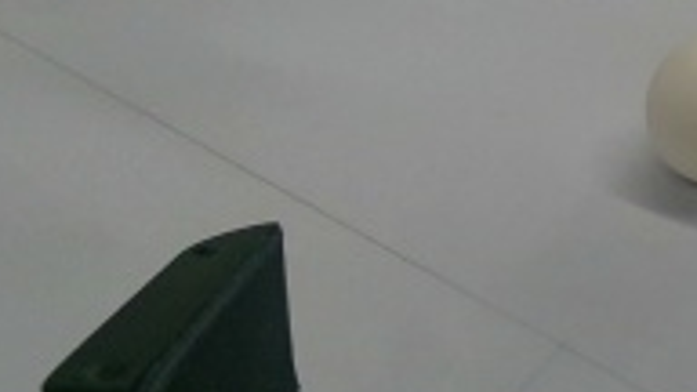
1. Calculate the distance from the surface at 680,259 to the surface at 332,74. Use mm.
Around 139 mm
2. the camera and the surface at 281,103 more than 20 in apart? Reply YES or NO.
NO
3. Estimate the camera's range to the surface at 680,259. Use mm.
Around 181 mm
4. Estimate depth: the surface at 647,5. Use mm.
Around 275 mm
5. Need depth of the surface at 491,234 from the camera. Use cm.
Around 20.1 cm
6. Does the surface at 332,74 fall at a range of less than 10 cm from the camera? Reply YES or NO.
NO
